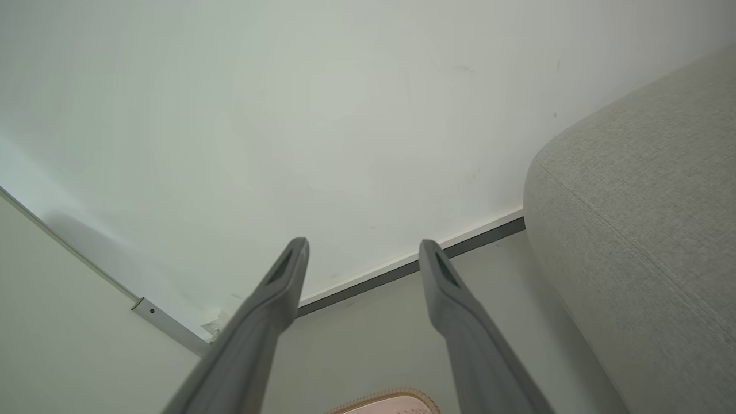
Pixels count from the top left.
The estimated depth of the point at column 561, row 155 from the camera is 13.4 in.
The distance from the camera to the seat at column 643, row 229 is 8.5 in.
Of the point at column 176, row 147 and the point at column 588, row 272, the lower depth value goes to the point at column 588, row 272.
